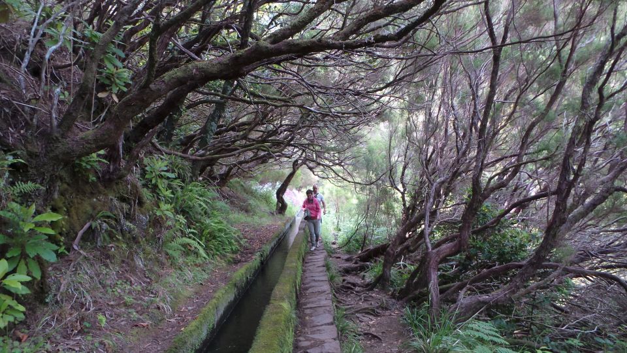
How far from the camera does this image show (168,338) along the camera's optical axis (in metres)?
4.20

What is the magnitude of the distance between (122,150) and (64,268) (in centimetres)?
225

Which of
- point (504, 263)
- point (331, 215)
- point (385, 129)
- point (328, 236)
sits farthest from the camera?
point (331, 215)

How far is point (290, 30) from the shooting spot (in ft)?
13.3

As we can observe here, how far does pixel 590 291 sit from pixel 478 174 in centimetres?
245

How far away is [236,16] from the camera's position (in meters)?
6.01

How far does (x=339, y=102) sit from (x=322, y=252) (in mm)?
4261

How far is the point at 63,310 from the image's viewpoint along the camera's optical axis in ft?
11.7

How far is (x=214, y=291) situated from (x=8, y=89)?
385 cm

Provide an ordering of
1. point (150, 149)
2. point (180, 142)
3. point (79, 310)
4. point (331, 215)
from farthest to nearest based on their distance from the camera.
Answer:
point (331, 215) → point (180, 142) → point (150, 149) → point (79, 310)

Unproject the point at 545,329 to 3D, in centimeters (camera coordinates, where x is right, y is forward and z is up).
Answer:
(329, 507, -218)

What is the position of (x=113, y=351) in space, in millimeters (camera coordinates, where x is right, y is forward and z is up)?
(-2018, 3607, -1767)

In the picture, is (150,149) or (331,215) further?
(331,215)

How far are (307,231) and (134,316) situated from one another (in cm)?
841

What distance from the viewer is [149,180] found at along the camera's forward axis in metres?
6.59

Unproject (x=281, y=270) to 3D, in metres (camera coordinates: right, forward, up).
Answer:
(-0.79, 8.73, -2.31)

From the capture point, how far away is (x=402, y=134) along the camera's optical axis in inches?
350

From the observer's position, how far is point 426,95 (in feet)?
24.7

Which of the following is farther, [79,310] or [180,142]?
[180,142]

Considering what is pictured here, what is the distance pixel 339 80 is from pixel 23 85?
5.47m

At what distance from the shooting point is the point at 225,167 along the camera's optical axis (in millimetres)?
15242

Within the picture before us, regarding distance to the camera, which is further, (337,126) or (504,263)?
(337,126)

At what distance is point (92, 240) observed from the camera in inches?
183
